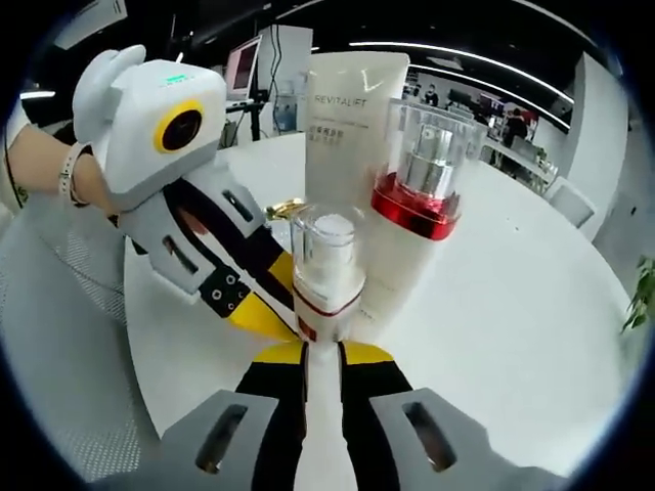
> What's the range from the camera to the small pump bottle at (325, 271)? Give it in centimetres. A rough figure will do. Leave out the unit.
8
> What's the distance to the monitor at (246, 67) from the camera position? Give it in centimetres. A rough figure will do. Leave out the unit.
51
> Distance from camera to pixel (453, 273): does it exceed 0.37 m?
Nope
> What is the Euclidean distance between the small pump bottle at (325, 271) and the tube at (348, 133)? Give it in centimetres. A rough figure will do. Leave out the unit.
6
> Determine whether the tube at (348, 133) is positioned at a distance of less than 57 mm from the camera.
Nope
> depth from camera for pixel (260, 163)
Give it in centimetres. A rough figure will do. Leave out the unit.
45
